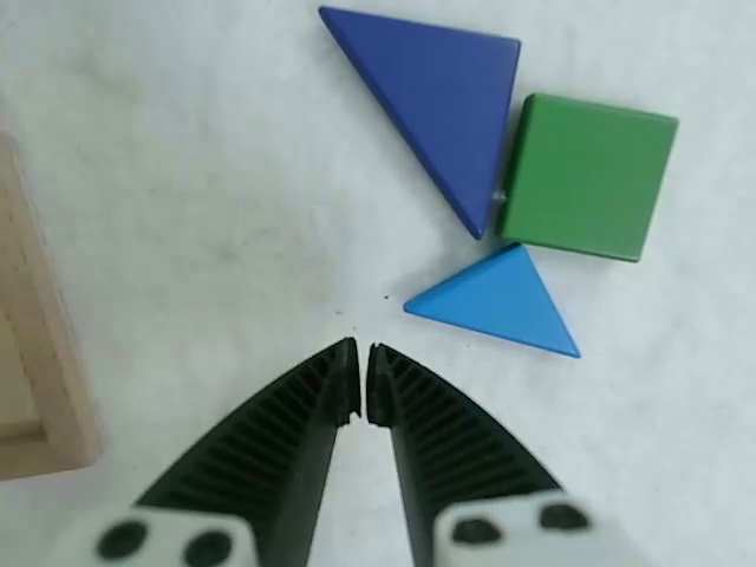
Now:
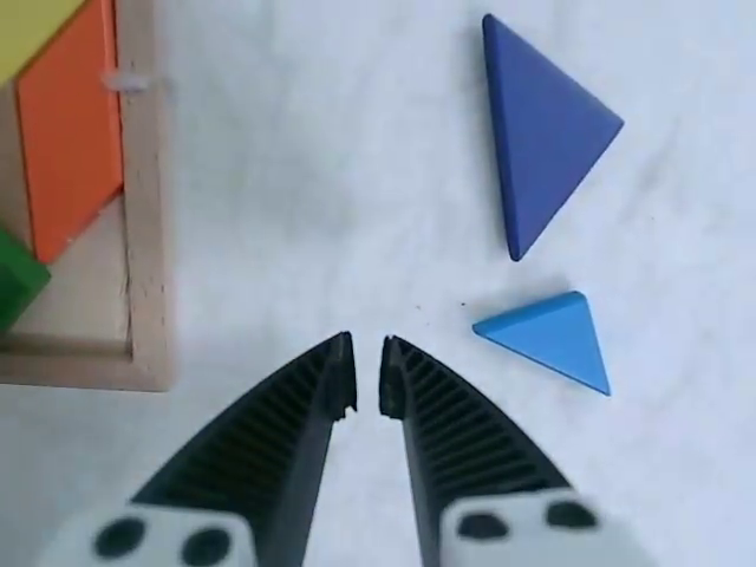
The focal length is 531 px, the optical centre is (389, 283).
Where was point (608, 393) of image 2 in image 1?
[578, 355]
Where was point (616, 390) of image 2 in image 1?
[586, 350]
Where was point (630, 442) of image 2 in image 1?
[623, 404]
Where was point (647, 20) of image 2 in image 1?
out of view
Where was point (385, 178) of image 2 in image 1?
[262, 175]
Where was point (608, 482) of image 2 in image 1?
[612, 456]
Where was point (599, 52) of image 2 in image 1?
out of view
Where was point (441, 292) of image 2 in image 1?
[359, 284]
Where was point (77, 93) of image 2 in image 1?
out of view
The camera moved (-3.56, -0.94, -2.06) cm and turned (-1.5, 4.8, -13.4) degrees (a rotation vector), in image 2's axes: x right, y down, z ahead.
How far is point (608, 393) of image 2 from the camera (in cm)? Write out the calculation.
Match in image 1: (578, 355)
Lens distortion: small
Corrected for the turn = (578, 355) rotated by (1.5, -4.8, 13.4) degrees = (510, 375)
Parallax in x = 510 - 608 = -98 px
Pixels from centre = 510 - 389 = 121 px
Depth = (focal length × move right - pixels from centre × move ahead) / parallax = (531 × (-3.56) - 121 × (-2.06)) / (-98) = (-1890.36 - (-249.26)) / (-98) = -1641.1 / (-98) = 16.7 cm
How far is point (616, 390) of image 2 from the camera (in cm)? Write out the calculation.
Match in image 1: (586, 350)
Lens distortion: small
Corrected for the turn = (586, 350) rotated by (1.5, -4.8, 13.4) degrees = (518, 372)
Parallax in x = 518 - 616 = -98 px
Pixels from centre = 518 - 389 = 129 px
Depth = (focal length × move right - pixels from centre × move ahead) / parallax = (531 × (-3.56) - 129 × (-2.06)) / (-98) = (-1890.36 - (-265.74)) / (-98) = -1624.62 / (-98) = 16.6 cm
